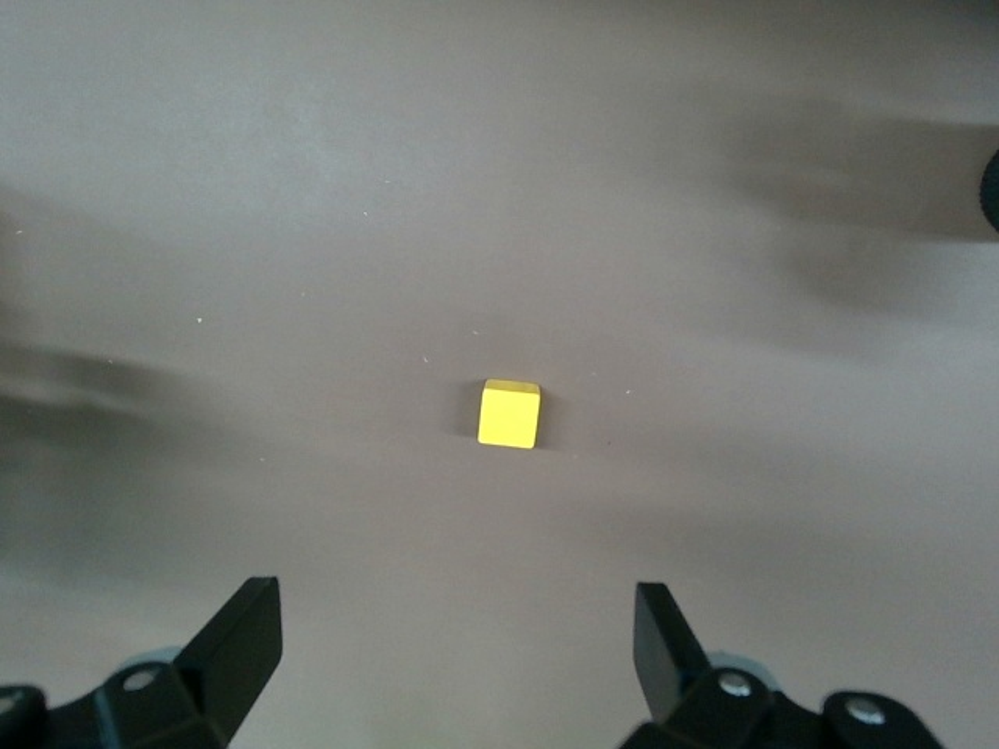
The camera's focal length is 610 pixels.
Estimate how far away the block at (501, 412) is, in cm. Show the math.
Actual span ≈ 5.1 cm
Edges: (480, 410), (539, 417)
Span in pixels = √((539 - 480)² + (417 - 410)²) = 59 px
Depth = focal length × actual span / span in pixels = 610 × 5.1 / 59 = 52.7 cm
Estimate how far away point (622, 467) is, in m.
0.580
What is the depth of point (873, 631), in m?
0.599
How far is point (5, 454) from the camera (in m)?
0.609
